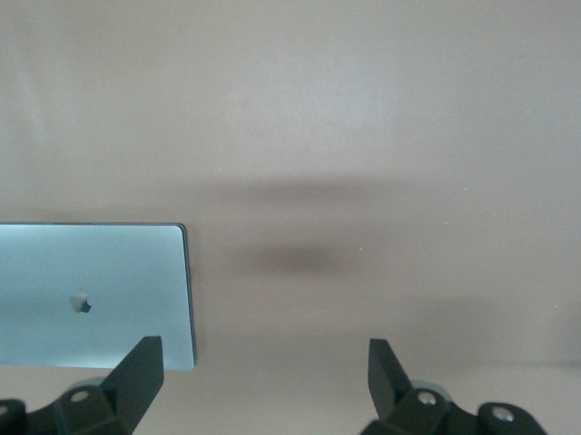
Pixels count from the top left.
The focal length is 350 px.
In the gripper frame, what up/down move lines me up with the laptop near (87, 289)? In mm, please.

down by 72

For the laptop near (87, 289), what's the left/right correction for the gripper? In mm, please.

left by 264

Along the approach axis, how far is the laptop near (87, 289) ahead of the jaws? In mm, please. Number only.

305

